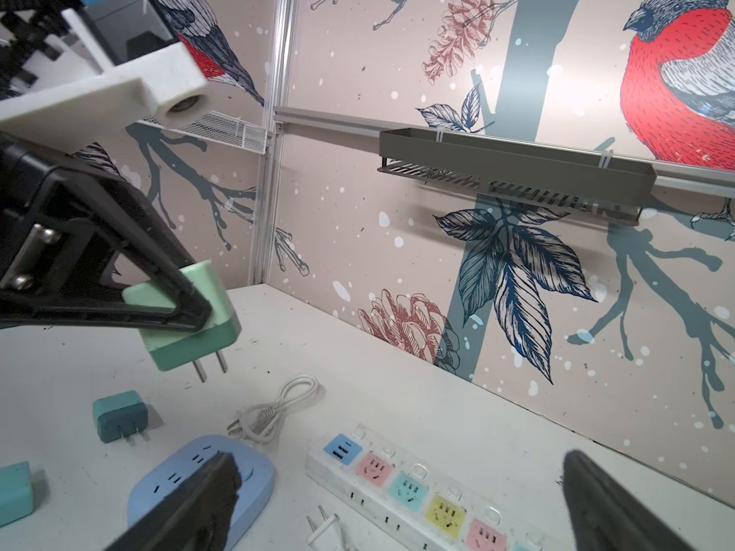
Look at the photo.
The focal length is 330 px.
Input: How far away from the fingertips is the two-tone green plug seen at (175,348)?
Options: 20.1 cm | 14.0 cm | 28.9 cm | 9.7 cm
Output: 14.0 cm
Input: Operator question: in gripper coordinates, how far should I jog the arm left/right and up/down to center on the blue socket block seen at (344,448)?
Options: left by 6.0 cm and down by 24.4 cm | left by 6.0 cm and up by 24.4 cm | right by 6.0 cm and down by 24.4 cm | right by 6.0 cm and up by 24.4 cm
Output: left by 6.0 cm and down by 24.4 cm
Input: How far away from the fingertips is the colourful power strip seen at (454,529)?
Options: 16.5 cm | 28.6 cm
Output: 28.6 cm
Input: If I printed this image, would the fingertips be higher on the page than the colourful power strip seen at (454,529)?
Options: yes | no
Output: yes
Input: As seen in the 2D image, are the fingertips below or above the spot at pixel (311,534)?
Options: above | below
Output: above
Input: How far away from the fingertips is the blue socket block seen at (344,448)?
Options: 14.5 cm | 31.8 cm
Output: 31.8 cm
